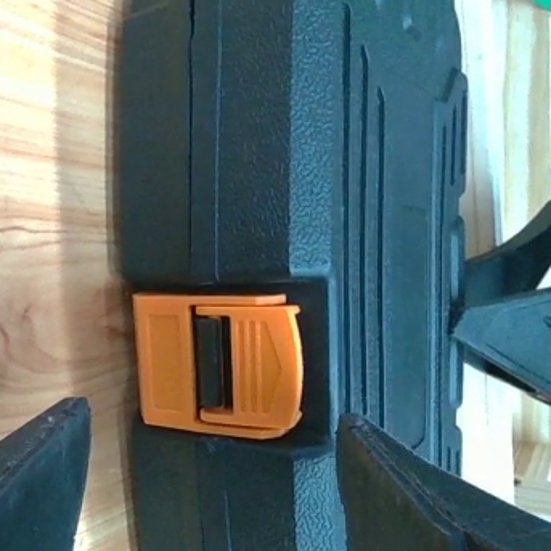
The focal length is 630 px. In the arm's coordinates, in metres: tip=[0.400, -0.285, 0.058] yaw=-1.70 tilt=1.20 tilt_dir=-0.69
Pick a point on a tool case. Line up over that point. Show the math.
Tool case: at (291, 102)
Where the gripper would land: (76, 407)
Error right in the picture ≈ 0.005 m
Error up in the picture ≈ 0.075 m
Picture right, in the arm's axes = (cos(yaw), sin(yaw)) = (cos(-1.70), sin(-1.70)) = (-0.129, -0.992)
Picture up, in the arm's axes = (-sin(yaw), cos(yaw)) = (0.992, -0.129)
Move = error right · picture right + error up · picture up = 0.005 · (-0.129, -0.992) + 0.075 · (0.992, -0.129) = (0.074, -0.015) m
New position = tip + move = (0.400, -0.285) + (0.074, -0.015) = (0.474, -0.300) m
Distance to move = √(0.074² + (-0.015)²) = 0.076 m
Already lined up (within 0.02 m)? 0.076 ≥ 0.02, so no
